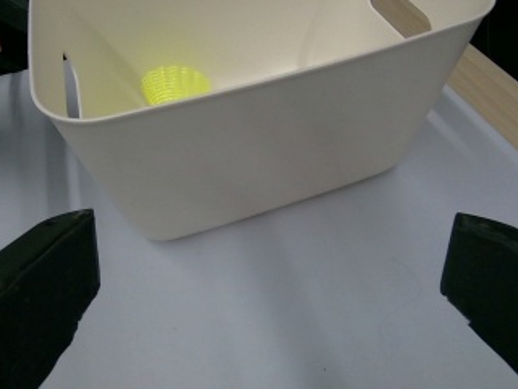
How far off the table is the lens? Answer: The camera is at 25.7 cm.
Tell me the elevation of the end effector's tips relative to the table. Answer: The drop is 15.7 cm.
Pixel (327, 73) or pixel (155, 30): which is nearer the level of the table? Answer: It's pixel (155, 30).
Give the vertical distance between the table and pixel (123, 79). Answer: Its height is 4.1 cm.
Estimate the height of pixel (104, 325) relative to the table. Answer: It's 0.0 cm up.
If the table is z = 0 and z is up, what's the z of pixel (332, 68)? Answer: It's 14.4 cm up.
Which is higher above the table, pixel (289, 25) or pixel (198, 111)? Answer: It's pixel (198, 111).
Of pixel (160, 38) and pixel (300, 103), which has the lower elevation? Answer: It's pixel (160, 38).
